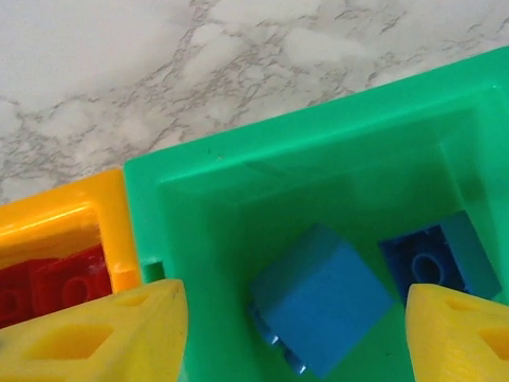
Operator: Does the darker blue lego near <437, 256> lie to the left of the claw here? Answer in JSON.
Robot: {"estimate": false}
Operator: Is the light blue lego near <321, 299> more than 1.4cm off-axis relative to the gripper? Answer in JSON.
Robot: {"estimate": true}
